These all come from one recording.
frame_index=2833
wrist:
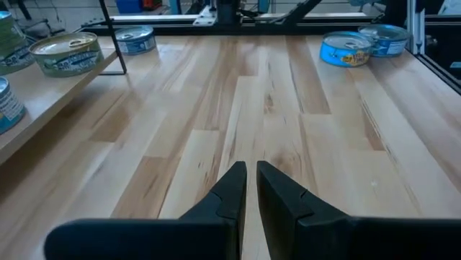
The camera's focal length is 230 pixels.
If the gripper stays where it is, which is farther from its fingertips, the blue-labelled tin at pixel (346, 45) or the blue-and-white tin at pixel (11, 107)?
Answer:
blue-labelled tin
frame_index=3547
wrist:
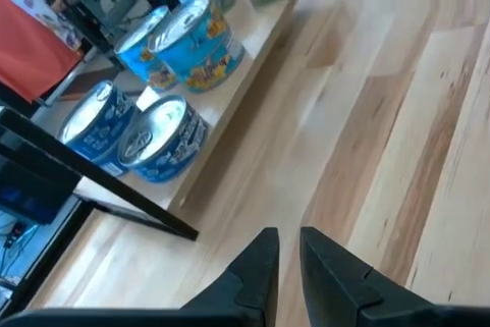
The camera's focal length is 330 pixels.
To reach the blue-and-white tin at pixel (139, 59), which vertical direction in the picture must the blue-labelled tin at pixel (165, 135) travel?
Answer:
up
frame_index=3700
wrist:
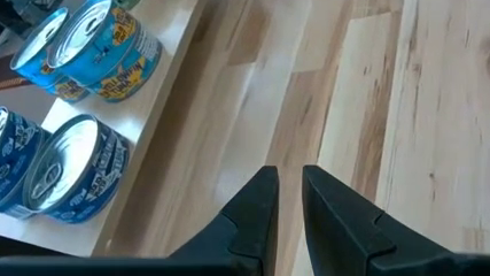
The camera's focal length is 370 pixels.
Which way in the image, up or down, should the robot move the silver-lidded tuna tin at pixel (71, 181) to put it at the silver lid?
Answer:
up
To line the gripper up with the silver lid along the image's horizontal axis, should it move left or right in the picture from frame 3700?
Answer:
left
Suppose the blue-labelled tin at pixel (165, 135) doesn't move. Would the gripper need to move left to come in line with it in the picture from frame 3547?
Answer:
Yes.
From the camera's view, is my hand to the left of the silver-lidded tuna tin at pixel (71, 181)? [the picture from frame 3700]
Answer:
No.
